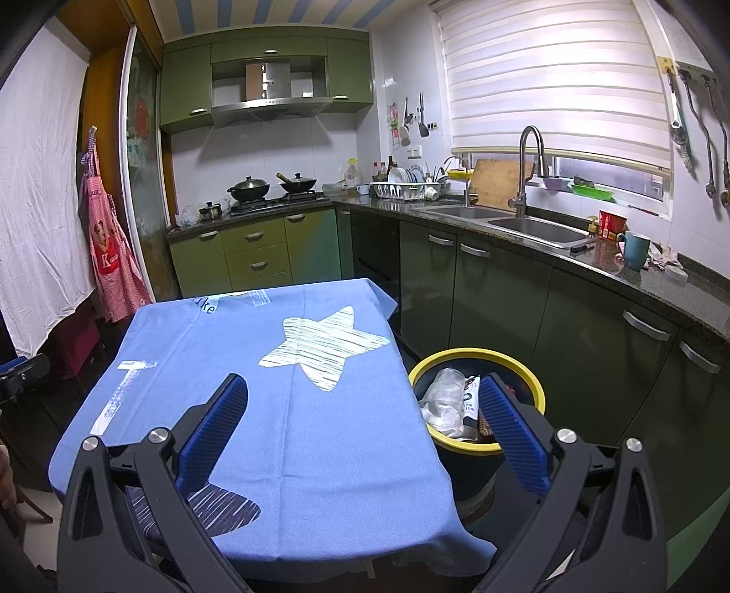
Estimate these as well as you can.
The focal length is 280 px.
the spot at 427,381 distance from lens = 47.8 centimeters
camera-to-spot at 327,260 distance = 216.0 centimeters
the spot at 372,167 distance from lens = 225.7 centimeters
